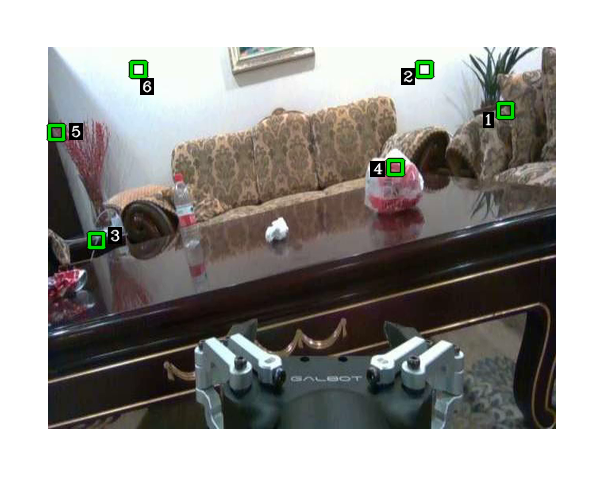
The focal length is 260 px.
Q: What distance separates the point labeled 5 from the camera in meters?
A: roughly 2.42 m
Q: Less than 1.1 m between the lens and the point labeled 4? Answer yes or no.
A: yes
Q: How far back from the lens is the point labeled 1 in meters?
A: roughly 1.28 m
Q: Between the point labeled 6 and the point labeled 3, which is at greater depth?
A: the point labeled 6
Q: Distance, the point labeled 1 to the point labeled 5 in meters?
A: roughly 3.55 m
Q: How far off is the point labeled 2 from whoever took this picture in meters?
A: roughly 2.41 m
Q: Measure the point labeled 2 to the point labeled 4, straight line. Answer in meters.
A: roughly 2.18 m
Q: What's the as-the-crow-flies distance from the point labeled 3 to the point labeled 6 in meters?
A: roughly 1.32 m
